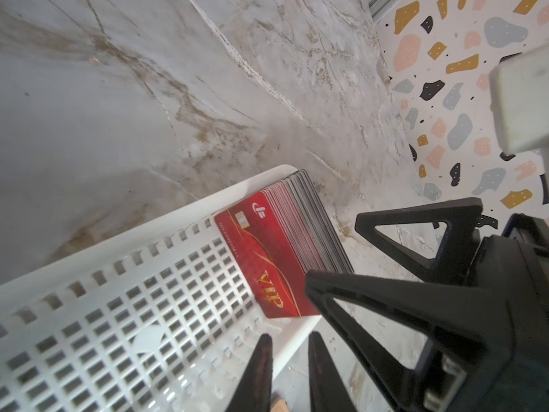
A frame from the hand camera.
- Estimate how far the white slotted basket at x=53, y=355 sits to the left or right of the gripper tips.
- left by 113 millimeters
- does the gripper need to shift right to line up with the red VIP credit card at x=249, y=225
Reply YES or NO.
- NO
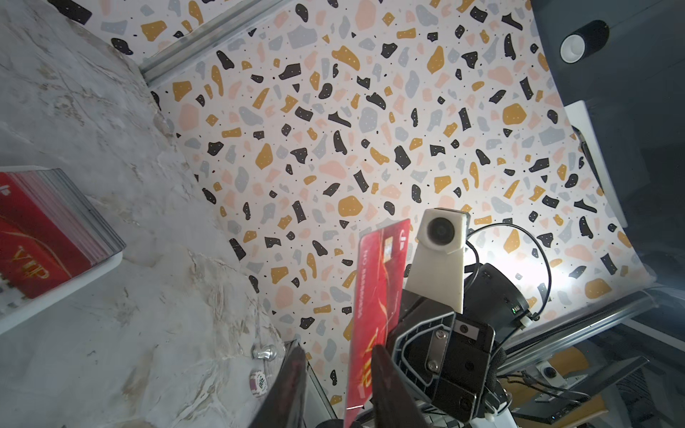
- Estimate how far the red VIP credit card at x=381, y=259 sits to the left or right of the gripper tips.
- right by 18 millimeters
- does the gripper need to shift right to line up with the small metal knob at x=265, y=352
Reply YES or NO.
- NO
